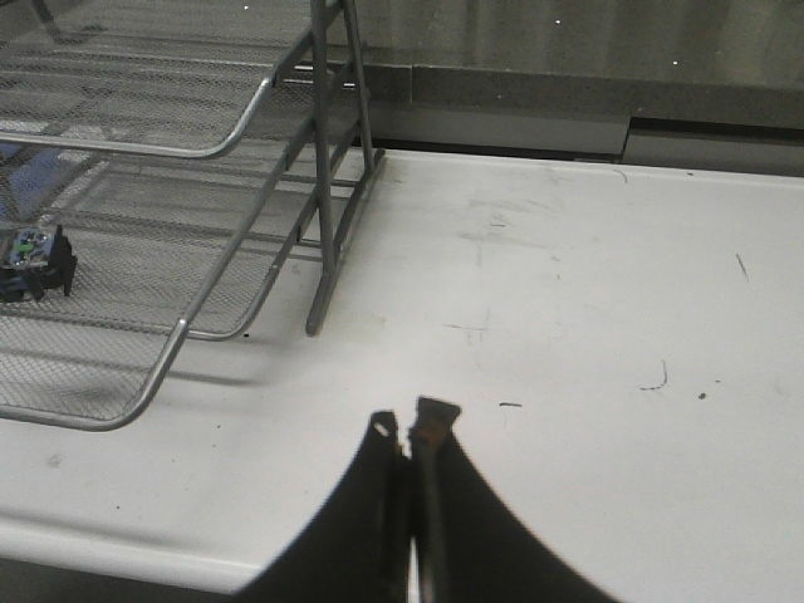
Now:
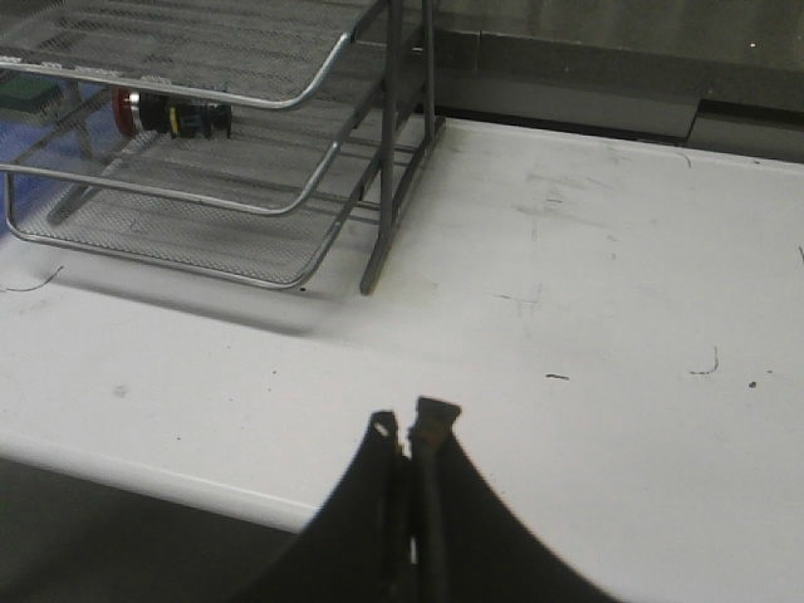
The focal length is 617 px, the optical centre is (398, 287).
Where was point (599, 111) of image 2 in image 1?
[535, 134]
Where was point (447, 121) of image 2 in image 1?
[387, 152]
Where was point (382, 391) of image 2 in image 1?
[334, 435]
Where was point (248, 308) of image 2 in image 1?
[189, 360]
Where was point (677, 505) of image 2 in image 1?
[637, 528]
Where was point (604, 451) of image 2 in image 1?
[562, 478]
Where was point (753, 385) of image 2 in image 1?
[702, 396]
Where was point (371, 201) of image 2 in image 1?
[312, 239]
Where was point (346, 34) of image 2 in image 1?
[267, 79]
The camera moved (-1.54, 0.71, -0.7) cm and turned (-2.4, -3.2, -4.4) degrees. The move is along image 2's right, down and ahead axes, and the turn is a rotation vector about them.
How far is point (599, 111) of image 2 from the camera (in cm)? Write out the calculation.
In image 1: (535, 134)
Lens distortion: small
Corrected for the turn = (535, 134) rotated by (2.4, 3.2, 4.4) degrees = (586, 116)
Parallax in x = 586 - 599 = -13 px
Pixels from centre = 586 - 398 = 188 px
Depth = (focal length × move right - pixels from centre × move ahead) / parallax = (617 × (-1.54) - 188 × (-0.7)) / (-13) = (-950.18 - (-131.6)) / (-13) = -818.58 / (-13) = 63.0 cm
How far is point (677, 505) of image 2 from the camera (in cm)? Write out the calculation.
In image 1: (637, 528)
Lens distortion: small
Corrected for the turn = (637, 528) rotated by (2.4, 3.2, 4.4) degrees = (655, 523)
Parallax in x = 655 - 677 = -22 px
Pixels from centre = 655 - 398 = 257 px
Depth = (focal length × move right - pixels from centre × move ahead) / parallax = (617 × (-1.54) - 257 × (-0.7)) / (-22) = (-950.18 - (-179.9)) / (-22) = -770.28 / (-22) = 35.0 cm
